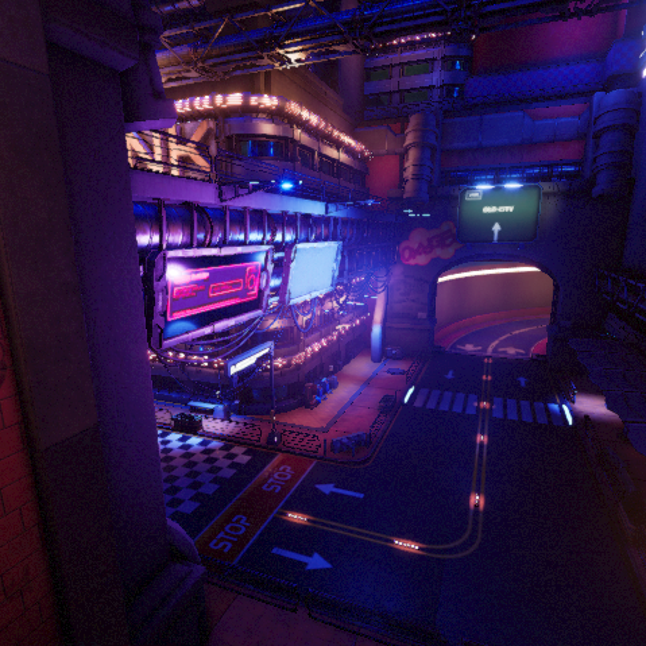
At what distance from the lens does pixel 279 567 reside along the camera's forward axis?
60.8 feet

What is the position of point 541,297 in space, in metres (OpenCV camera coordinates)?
(38.20, -4.32, 76.30)

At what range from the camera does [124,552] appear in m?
10.9

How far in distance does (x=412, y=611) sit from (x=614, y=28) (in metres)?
58.8

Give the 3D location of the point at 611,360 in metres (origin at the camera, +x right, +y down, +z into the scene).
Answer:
(19.03, 2.55, 28.66)

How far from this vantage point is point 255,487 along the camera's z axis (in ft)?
80.6

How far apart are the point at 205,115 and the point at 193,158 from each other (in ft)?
11.0

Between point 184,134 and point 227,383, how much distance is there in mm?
18505

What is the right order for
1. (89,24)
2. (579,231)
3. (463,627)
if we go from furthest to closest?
1. (579,231)
2. (463,627)
3. (89,24)

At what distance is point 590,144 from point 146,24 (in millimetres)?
41466

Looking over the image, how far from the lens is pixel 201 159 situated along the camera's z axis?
29.5m

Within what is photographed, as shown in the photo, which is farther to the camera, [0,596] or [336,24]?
[336,24]

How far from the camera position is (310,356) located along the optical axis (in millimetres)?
38644

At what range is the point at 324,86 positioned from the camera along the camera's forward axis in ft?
137

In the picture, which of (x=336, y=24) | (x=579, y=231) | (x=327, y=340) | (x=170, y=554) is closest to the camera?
(x=170, y=554)

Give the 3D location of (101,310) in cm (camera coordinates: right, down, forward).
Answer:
(-508, -26, 986)

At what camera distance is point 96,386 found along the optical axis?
32.2 ft

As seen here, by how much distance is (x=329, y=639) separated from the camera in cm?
1488

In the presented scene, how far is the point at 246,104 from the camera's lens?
29.2 meters

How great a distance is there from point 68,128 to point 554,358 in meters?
46.9

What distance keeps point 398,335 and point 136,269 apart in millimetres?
41952

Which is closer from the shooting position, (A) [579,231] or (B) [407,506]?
(B) [407,506]

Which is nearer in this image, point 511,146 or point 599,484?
point 599,484
